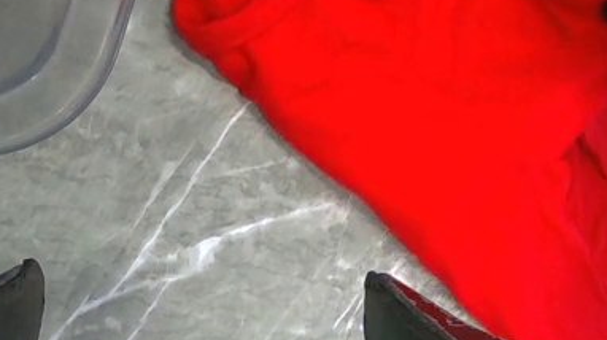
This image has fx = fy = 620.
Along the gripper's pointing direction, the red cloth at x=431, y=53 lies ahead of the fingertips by 0.21 m.
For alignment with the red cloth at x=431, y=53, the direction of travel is right.
